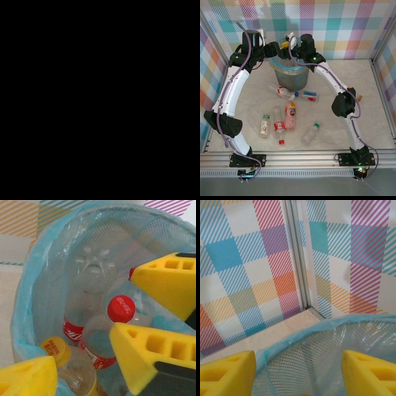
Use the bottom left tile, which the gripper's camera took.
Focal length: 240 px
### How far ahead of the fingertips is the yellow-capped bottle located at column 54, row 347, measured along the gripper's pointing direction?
Still 13.0 centimetres.

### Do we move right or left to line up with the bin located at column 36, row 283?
Looks like left.

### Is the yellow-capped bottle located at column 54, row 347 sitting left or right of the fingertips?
The answer is left.

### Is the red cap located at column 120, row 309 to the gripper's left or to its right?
Left, no doubt.

